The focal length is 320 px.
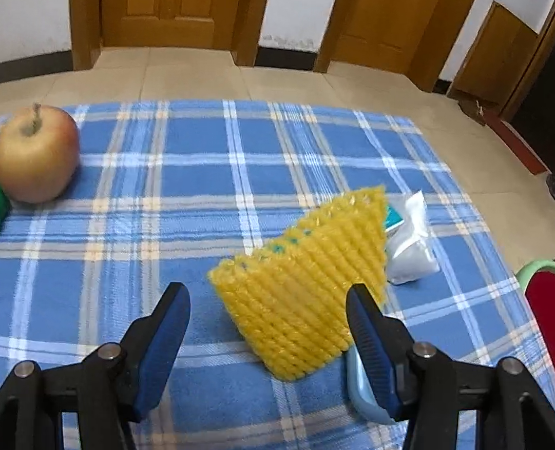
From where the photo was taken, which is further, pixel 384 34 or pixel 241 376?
pixel 384 34

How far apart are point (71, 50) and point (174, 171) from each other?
5.180 ft

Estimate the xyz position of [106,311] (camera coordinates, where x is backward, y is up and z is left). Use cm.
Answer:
(-15.4, -5.0, 9.6)

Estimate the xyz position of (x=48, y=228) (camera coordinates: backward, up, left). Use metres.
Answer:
(-0.174, -0.005, 0.155)

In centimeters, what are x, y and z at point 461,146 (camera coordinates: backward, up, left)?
(-156.6, 43.9, -106.9)

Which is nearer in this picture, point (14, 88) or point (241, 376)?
point (241, 376)

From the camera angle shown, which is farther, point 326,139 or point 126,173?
point 326,139

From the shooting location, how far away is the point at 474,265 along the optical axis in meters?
0.238

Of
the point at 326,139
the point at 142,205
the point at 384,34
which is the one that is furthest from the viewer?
the point at 384,34

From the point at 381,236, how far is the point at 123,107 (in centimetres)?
26.4

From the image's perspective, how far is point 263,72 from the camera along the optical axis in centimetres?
154.4

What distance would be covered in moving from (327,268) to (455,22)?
226.3cm

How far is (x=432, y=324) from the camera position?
0.194 meters

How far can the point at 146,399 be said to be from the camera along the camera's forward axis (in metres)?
0.067

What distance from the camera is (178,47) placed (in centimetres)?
155.9

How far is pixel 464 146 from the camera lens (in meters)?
1.587

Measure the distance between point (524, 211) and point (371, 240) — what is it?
180.3 cm

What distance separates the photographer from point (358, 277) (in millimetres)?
138

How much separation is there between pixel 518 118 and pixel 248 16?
2479mm

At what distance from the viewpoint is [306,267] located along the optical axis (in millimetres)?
124

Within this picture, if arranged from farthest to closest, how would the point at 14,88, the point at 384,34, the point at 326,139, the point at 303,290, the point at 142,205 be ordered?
the point at 384,34 → the point at 14,88 → the point at 326,139 → the point at 142,205 → the point at 303,290

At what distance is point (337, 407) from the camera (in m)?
0.150

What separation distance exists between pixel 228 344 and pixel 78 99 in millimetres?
1433
